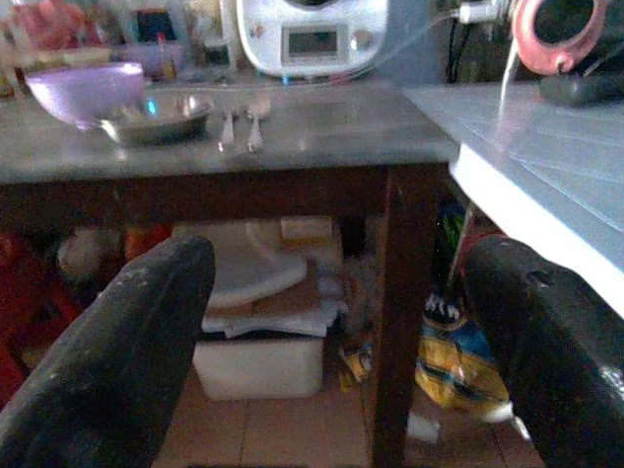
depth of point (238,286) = 0.882 meters
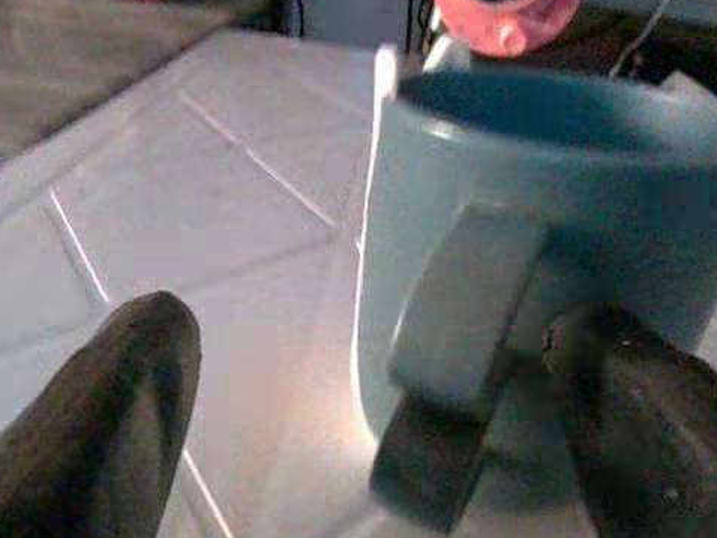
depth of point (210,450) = 0.147 meters
